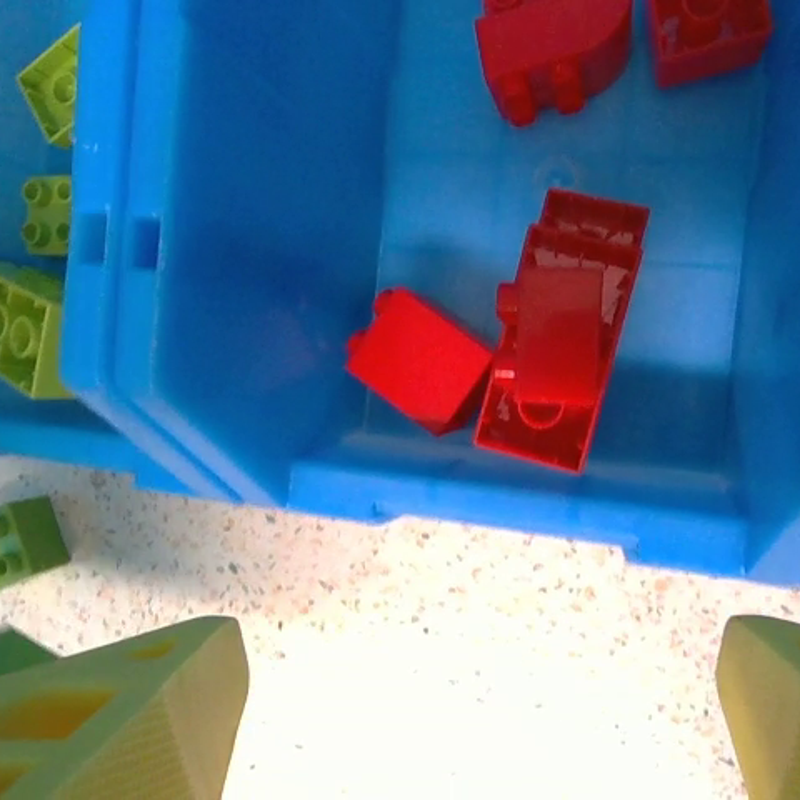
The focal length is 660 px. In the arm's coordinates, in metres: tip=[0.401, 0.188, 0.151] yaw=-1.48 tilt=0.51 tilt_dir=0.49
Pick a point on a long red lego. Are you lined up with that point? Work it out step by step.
Long red lego: pixel (560, 342)
Going straight down, the gripper lands at: (548, 534)
Offset right in the picture ≈ 0.006 m
Offset up in the picture ≈ 0.051 m
Picture right, in the arm's axes = (cos(yaw), sin(yaw)) = (cos(-1.48), sin(-1.48)) = (0.091, -0.996)
Picture up, in the arm's axes = (-sin(yaw), cos(yaw)) = (0.996, 0.091)
Move = offset right · picture right + offset up · picture up = 0.006 · (0.091, -0.996) + 0.051 · (0.996, 0.091) = (0.051, -0.001) m
Target = tip + move = (0.401, 0.188) + (0.051, -0.001) = (0.452, 0.187) m
Length of the move = √(0.051² + (-0.001)²) = 0.051 m
Lined up (within 0.02 m)? 0.051 ≥ 0.02, so no
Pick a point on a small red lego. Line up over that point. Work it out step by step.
Small red lego: pixel (420, 357)
Going straight down, the gripper lands at: (548, 534)
Offset right in the picture ≈ -0.040 m
Offset up in the picture ≈ 0.051 m
Picture right, in the arm's axes = (cos(yaw), sin(yaw)) = (cos(-1.48), sin(-1.48)) = (0.091, -0.996)
Picture up, in the arm's axes = (-sin(yaw), cos(yaw)) = (0.996, 0.091)
Move = offset right · picture right + offset up · picture up = -0.040 · (0.091, -0.996) + 0.051 · (0.996, 0.091) = (0.047, 0.044) m
Target = tip + move = (0.401, 0.188) + (0.047, 0.044) = (0.448, 0.232) m
Length of the move = √(0.047² + 0.044²) = 0.064 m
Already lined up (within 0.02 m)? 0.064 ≥ 0.02, so no
